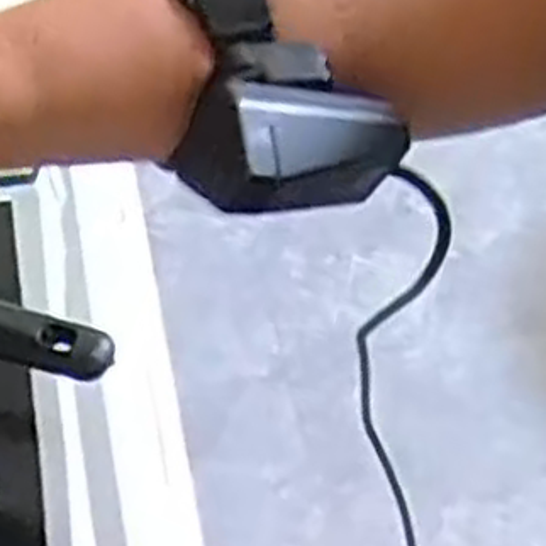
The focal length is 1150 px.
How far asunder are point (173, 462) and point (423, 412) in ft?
3.219

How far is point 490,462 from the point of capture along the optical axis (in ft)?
5.493

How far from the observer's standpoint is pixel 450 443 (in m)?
1.683

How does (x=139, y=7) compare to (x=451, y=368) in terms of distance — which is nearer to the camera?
(x=139, y=7)

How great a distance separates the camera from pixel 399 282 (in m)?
1.787

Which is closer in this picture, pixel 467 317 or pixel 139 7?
pixel 139 7

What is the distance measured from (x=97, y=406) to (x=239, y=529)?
0.895 m

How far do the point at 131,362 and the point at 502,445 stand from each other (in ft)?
3.329

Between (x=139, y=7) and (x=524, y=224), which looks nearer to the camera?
(x=139, y=7)

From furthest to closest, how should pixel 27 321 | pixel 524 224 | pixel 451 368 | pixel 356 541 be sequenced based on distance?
1. pixel 524 224
2. pixel 451 368
3. pixel 356 541
4. pixel 27 321

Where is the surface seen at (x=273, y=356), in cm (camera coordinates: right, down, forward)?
(0.0, 12.4, 175.2)

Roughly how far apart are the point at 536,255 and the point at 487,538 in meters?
0.583

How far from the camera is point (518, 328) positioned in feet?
5.949

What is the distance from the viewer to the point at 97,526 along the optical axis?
0.706m

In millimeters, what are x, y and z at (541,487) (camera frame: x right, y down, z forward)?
(367, 291, 1658)

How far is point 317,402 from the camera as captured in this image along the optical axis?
1722mm

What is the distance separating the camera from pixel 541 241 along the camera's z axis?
6.520ft

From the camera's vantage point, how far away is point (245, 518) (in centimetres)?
159.6

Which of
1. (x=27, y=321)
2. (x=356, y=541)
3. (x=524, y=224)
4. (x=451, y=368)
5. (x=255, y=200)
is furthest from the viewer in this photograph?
(x=524, y=224)

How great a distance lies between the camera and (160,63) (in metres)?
0.327

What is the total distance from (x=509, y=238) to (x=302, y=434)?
0.558m

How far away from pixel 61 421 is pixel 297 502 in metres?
0.930

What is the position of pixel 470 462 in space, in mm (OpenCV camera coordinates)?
(273, 261, 1672)
